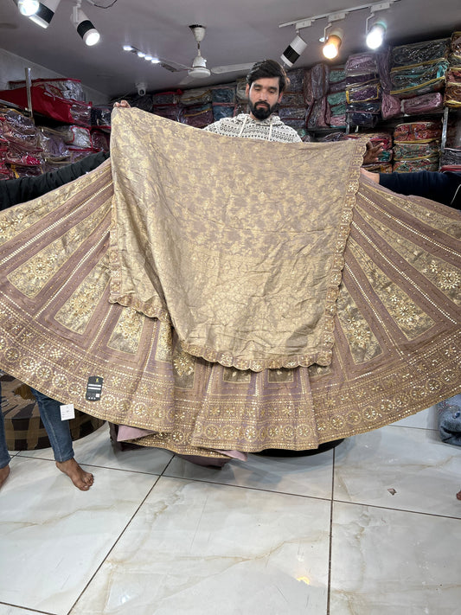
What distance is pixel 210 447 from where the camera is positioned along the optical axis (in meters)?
1.48

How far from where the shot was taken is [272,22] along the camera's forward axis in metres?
3.61

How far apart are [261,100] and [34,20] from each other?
1.84 meters

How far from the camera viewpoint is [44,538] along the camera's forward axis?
1.41 m

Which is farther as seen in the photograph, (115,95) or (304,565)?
(115,95)

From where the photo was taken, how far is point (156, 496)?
1633 millimetres

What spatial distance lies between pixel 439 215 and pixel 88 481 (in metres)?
1.70

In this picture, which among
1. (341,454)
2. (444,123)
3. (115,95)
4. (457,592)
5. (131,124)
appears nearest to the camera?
(457,592)

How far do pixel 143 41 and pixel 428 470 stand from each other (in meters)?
4.23

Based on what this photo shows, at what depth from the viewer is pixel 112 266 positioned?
1.50 metres

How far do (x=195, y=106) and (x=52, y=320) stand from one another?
456 cm

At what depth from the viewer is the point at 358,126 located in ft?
14.3

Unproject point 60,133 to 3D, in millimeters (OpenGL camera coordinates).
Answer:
(-1702, 1736, -4195)

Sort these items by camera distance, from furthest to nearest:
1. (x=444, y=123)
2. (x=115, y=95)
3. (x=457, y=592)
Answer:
(x=115, y=95), (x=444, y=123), (x=457, y=592)

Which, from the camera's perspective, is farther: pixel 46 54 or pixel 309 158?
pixel 46 54

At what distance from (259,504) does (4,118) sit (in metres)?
3.51

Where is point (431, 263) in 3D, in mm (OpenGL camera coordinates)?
(722, 159, -1512)

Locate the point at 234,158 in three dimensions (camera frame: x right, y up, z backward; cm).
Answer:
(2, 59, -166)

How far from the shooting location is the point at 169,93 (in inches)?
206

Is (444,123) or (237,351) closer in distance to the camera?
(237,351)

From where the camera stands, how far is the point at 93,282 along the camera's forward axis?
1.52m

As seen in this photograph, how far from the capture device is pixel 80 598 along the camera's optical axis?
1.19m

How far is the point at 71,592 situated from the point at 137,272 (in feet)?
3.27
